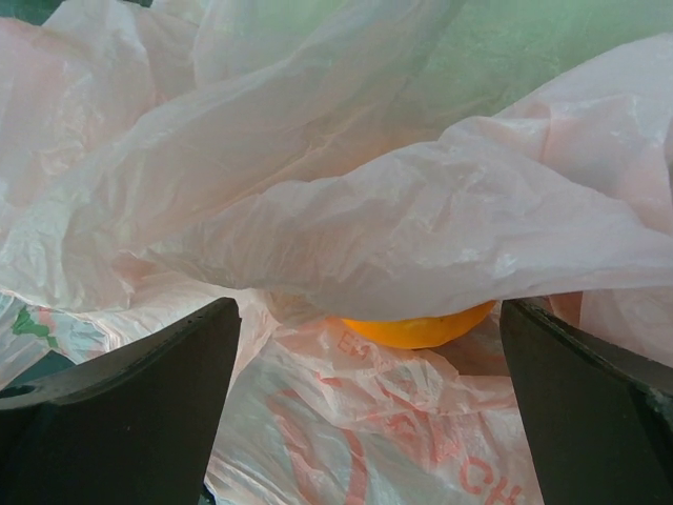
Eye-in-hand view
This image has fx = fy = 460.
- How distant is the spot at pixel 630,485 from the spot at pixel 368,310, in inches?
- Approx. 2.1 inches.
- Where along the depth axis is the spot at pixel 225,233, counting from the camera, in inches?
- Approx. 3.9 inches.
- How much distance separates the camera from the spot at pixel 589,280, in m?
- Approx. 0.072 meters.
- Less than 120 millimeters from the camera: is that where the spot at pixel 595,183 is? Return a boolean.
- True
